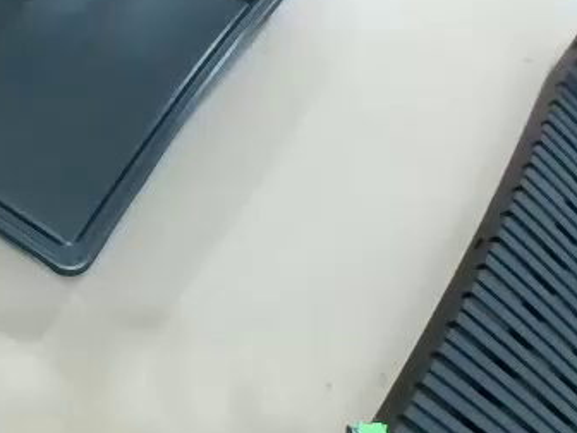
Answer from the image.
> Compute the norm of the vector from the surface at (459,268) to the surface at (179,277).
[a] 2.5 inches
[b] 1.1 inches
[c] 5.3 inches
c
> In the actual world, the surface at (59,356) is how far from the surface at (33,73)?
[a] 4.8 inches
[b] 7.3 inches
a
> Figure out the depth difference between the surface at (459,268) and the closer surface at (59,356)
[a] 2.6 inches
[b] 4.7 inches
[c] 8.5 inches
a
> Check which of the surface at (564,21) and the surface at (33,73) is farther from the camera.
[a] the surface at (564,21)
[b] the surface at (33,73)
a
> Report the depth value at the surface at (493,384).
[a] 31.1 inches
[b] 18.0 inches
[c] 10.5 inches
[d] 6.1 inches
c
